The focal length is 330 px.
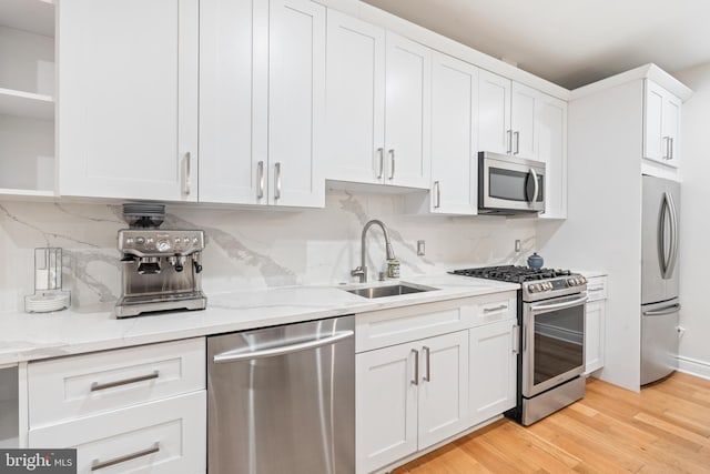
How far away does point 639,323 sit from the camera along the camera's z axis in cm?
261

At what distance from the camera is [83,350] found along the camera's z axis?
100 cm

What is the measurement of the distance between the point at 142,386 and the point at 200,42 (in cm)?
137

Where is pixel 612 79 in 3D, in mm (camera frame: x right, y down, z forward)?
(2111, -1289, 2729)

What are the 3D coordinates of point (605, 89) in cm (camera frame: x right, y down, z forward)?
(210, -124, 279)

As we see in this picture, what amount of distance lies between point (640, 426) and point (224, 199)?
288 cm

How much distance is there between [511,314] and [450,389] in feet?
2.17

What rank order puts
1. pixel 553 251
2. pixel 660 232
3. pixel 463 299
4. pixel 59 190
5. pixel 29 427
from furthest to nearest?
1. pixel 553 251
2. pixel 660 232
3. pixel 463 299
4. pixel 59 190
5. pixel 29 427

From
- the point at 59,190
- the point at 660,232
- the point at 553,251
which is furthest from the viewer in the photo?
the point at 553,251

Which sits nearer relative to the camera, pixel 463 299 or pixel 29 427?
pixel 29 427

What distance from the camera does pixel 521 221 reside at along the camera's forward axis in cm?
325

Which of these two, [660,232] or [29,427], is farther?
[660,232]

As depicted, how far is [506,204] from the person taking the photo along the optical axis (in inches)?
97.8

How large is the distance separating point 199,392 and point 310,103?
1.38 meters

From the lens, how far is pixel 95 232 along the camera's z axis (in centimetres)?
154

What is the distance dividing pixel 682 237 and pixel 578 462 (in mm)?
2454

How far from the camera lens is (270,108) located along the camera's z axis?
63.1 inches

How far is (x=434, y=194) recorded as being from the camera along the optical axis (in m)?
2.20

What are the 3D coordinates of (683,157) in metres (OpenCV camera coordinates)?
(2.97, -0.72, 3.01)

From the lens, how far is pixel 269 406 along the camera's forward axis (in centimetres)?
131

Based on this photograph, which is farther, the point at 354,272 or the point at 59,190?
the point at 354,272

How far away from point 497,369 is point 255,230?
1.70 metres

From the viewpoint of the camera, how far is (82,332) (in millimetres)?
1092
